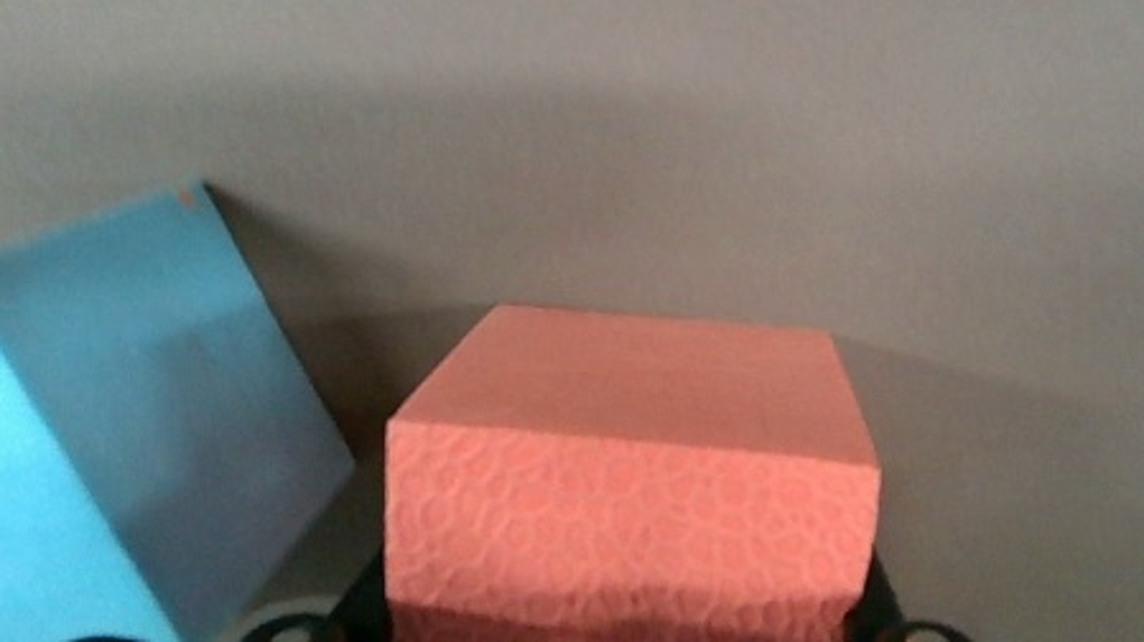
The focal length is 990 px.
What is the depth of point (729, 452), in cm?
11.7
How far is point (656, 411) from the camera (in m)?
0.128
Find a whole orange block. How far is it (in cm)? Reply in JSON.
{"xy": [630, 500], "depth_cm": 11.8}
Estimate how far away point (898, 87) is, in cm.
16.2
